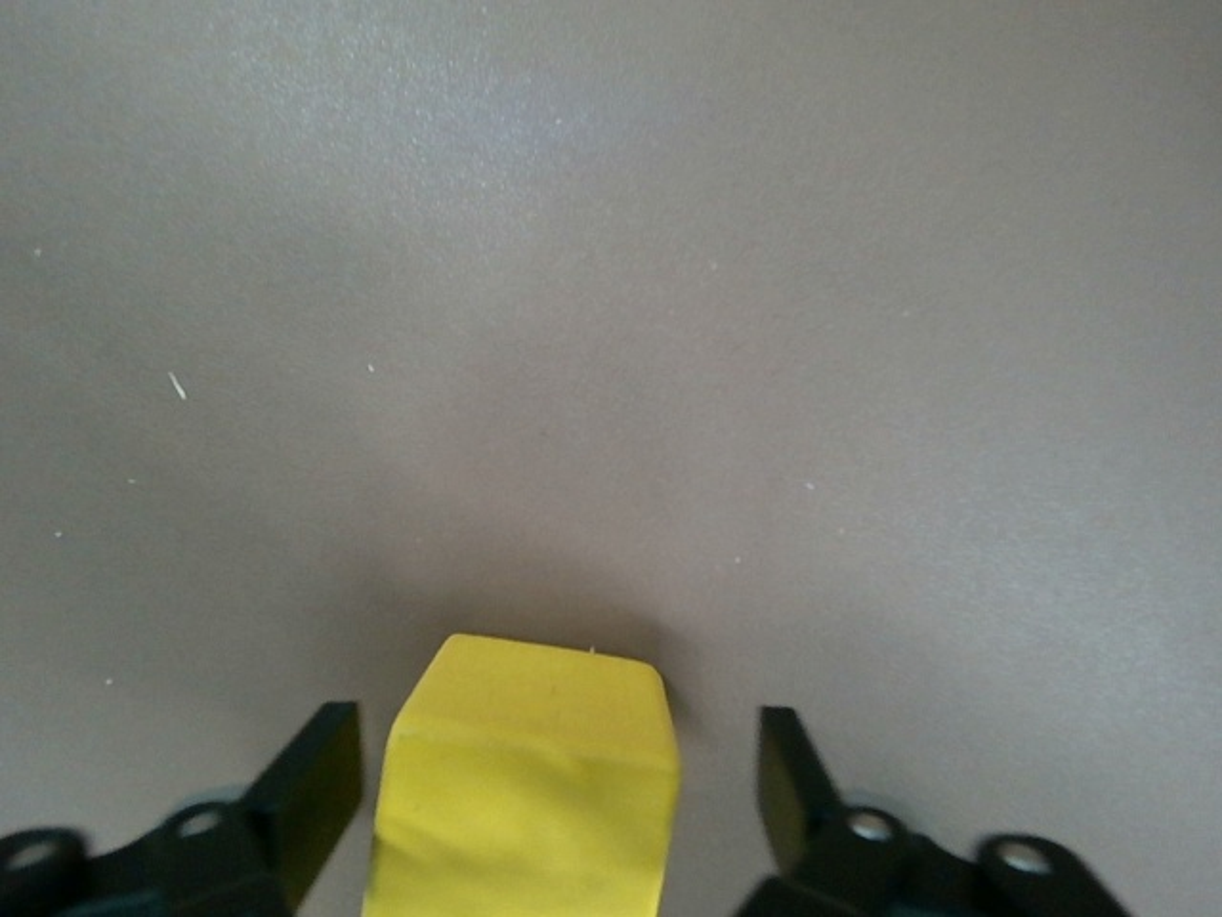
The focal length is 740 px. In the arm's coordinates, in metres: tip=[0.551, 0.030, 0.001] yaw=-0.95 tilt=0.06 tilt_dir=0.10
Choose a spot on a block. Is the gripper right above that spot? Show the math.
Block: pixel (524, 780)
Where the gripper would land: (567, 730)
Error right in the image ≈ -0.005 m
Error up in the image ≈ 0.011 m (measured parallel to the ground, though from here the point appears below the landing spot)
Image right, in the arm's axes = (cos(yaw), sin(yaw)) = (cos(-0.95), sin(-0.95)) = (0.582, -0.813)
Image up, in the arm's axes = (-sin(yaw), cos(yaw)) = (0.813, 0.582)
Move = error right · image right + error up · image up = -0.005 · (0.582, -0.813) + 0.011 · (0.813, 0.582) = (0.006, 0.010) m
New position = tip + move = (0.551, 0.030) + (0.006, 0.010) = (0.557, 0.040) m
Distance to move = √(0.006² + 0.010²) = 0.012 m
Lined up (within 0.02 m)? 0.012 < 0.02, so yes
